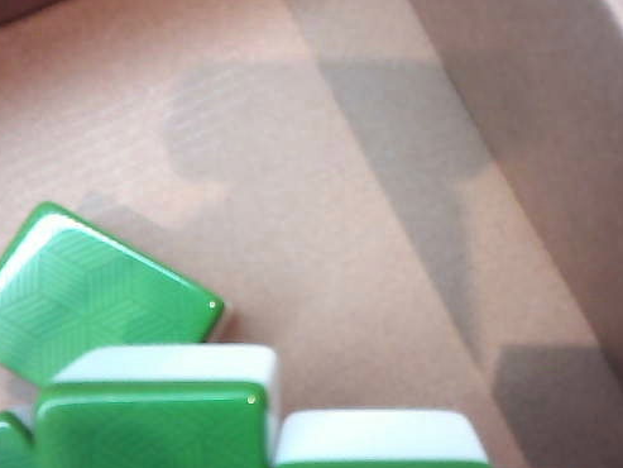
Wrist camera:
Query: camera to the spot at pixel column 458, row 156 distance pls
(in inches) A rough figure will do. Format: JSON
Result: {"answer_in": 6}
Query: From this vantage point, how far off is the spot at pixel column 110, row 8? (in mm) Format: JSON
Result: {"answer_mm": 153}
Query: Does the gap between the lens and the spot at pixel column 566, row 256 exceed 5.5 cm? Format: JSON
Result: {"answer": true}
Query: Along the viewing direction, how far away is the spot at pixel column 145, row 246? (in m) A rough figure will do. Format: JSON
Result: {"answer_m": 0.14}
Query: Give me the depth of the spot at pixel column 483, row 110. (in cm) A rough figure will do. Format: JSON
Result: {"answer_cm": 14}
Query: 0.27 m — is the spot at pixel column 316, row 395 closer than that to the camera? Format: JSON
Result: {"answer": true}
